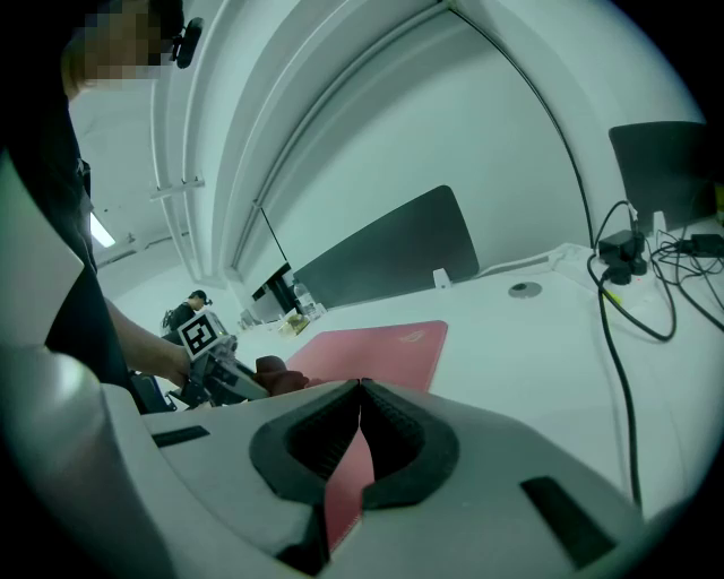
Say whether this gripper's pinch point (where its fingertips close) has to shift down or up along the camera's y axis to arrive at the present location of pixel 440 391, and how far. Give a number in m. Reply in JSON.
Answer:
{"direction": "down", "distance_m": 0.068}

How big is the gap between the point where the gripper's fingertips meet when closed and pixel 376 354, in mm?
230

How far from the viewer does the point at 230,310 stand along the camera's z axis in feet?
8.180

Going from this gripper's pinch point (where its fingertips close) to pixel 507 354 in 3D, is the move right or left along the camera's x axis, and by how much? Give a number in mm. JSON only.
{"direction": "right", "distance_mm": 196}

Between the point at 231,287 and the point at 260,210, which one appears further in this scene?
the point at 231,287

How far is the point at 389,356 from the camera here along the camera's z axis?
297 millimetres

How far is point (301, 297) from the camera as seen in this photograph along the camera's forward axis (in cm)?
78.2

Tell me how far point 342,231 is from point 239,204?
3.319 feet

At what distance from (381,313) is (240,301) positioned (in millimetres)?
2622

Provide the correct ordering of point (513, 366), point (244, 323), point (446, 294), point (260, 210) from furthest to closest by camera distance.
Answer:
point (244, 323)
point (260, 210)
point (446, 294)
point (513, 366)

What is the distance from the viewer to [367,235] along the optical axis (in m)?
0.508

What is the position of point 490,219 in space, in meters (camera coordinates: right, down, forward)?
(0.456, -0.258, 0.491)

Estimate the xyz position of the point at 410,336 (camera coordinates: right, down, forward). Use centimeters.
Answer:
(9.7, 8.5, 32.5)

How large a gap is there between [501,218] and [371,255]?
0.478m

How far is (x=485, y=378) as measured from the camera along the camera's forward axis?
164mm

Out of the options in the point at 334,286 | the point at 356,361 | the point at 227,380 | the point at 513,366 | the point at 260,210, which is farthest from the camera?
the point at 260,210

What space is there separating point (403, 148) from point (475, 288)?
23.08 inches

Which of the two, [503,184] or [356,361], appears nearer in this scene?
[356,361]

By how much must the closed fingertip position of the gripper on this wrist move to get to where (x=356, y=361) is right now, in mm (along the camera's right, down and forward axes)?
(0, 85, 226)

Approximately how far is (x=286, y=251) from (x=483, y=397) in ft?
4.687

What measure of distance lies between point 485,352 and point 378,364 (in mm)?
175

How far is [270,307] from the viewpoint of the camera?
1.251m

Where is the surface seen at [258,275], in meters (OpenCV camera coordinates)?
(-1.227, -0.216, 1.878)

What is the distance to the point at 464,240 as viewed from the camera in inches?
14.42

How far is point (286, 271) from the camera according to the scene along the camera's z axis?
5.958 feet

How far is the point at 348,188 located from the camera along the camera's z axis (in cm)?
74.9

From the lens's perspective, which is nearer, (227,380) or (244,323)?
(227,380)
